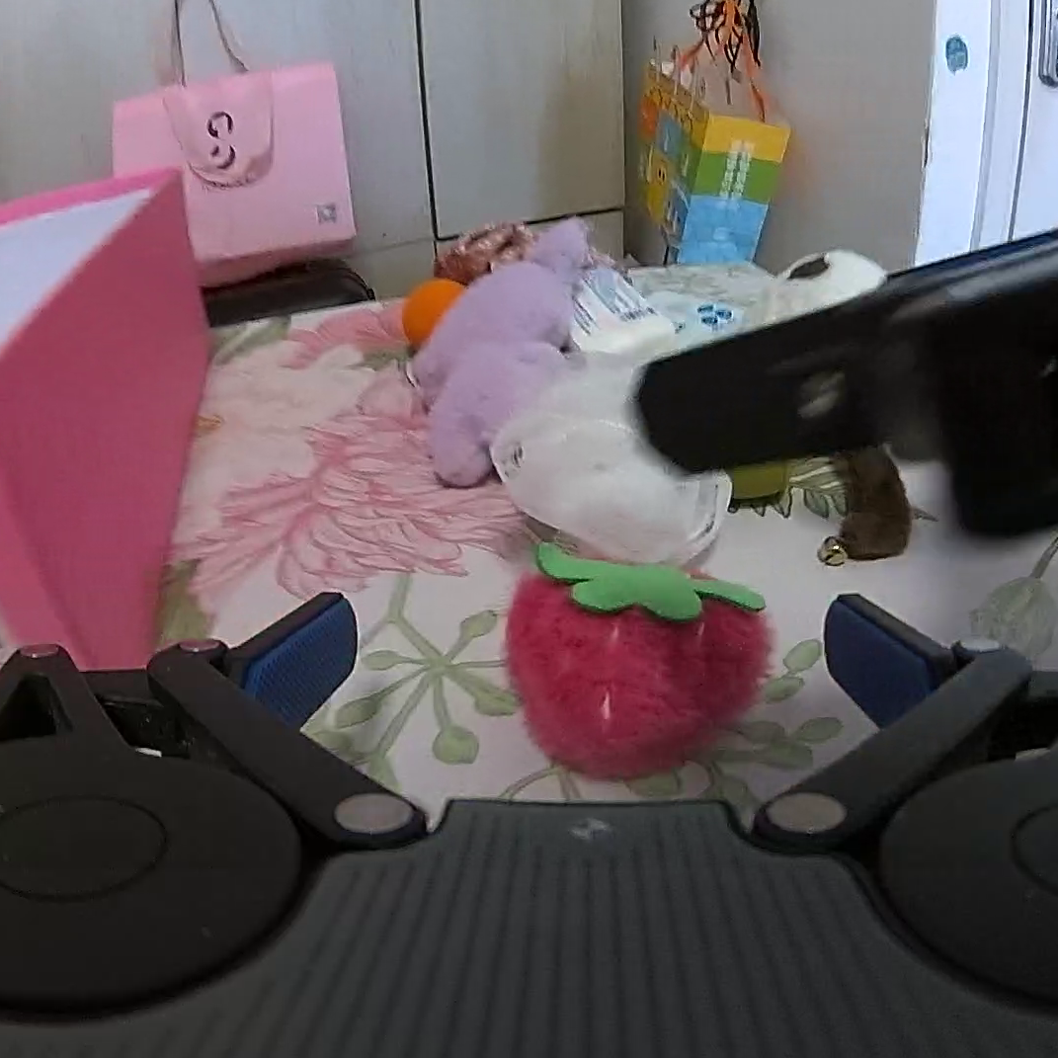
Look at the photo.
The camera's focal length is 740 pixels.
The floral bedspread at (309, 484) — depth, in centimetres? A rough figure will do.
27 cm, roughly.
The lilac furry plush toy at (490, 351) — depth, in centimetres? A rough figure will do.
28 cm, roughly.
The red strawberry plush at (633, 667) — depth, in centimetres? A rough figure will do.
16 cm, roughly.
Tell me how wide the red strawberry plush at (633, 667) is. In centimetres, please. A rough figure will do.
It's about 6 cm across.
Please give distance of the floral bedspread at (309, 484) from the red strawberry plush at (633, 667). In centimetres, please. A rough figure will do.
They're about 17 cm apart.
